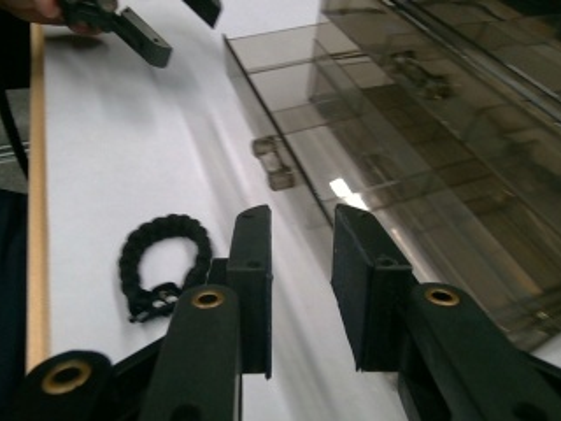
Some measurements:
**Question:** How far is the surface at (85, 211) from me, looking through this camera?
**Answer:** approx. 22.3 cm

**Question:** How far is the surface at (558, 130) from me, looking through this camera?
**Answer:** approx. 13.7 cm

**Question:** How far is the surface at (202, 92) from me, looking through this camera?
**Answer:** approx. 31.5 cm

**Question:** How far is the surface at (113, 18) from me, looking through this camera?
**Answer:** approx. 26.5 cm

